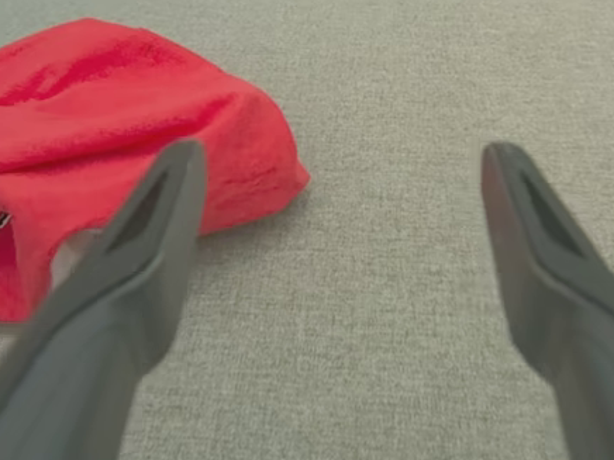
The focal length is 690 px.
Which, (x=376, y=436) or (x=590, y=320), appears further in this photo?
(x=376, y=436)

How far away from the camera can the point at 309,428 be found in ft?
0.692

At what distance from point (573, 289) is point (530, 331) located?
10mm

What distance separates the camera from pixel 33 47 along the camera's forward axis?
302mm

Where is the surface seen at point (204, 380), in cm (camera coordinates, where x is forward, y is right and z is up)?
(22.2, -3.1, -4.6)

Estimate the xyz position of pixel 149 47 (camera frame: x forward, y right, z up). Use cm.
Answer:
(29.2, -6.8, 7.9)

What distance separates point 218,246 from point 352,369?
0.070 metres

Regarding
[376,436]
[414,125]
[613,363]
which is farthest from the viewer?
[414,125]

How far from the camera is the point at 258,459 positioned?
206 millimetres

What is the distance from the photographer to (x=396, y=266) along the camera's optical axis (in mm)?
248

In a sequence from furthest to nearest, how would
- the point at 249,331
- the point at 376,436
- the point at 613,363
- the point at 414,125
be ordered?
the point at 414,125 → the point at 249,331 → the point at 376,436 → the point at 613,363

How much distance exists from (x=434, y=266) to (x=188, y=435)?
99 millimetres

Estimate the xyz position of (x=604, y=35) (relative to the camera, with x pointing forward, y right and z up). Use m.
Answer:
(0.364, 0.164, 0.106)

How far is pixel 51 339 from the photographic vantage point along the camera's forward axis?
0.246ft

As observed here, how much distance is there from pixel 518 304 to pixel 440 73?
10.30 inches

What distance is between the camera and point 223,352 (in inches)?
9.01

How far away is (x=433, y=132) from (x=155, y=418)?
164 millimetres

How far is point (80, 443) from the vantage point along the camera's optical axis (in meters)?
0.071

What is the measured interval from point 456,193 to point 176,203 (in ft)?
0.639

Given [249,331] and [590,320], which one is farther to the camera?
[249,331]

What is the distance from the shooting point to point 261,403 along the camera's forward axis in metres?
0.217

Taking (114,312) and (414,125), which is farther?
(414,125)

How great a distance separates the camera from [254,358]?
0.227 metres
